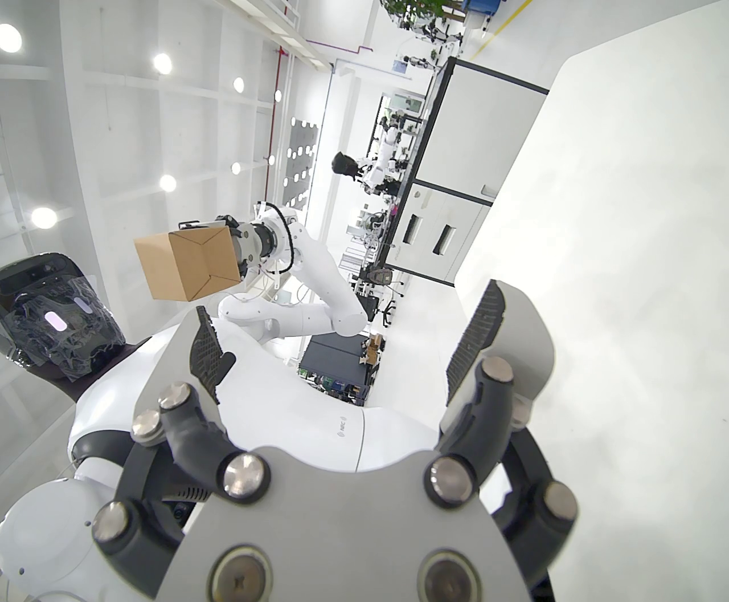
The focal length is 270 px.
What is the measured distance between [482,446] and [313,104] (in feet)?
24.748

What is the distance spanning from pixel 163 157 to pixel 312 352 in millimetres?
3759

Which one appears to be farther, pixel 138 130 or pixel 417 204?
pixel 138 130

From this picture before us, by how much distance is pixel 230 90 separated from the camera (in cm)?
456.3

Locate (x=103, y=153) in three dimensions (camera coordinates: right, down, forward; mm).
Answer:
(-2873, -1581, 3066)

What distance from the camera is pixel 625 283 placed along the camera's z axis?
11.46 inches

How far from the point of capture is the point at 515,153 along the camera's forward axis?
2.909 ft

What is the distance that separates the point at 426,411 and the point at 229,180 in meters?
5.202

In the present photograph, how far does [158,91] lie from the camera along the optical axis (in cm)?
343.1

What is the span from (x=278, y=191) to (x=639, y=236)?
22.661 feet

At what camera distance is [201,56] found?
383.6cm

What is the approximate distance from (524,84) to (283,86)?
679.4 cm

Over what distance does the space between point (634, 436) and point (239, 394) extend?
0.494 meters

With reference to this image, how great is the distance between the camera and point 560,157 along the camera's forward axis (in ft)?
1.591

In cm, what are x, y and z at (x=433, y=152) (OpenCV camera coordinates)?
(29.4, -48.1, 95.0)

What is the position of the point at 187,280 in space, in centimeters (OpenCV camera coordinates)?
(-18.8, -0.9, 31.5)

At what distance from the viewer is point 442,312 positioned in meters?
2.932

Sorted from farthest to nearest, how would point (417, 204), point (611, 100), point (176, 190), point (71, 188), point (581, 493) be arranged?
point (176, 190) → point (71, 188) → point (417, 204) → point (611, 100) → point (581, 493)

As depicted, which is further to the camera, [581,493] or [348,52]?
[348,52]

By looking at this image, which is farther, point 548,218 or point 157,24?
point 157,24

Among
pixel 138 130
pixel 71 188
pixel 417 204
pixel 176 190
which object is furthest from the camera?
pixel 176 190

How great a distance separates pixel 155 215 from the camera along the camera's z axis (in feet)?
13.135

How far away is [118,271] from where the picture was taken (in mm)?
3684
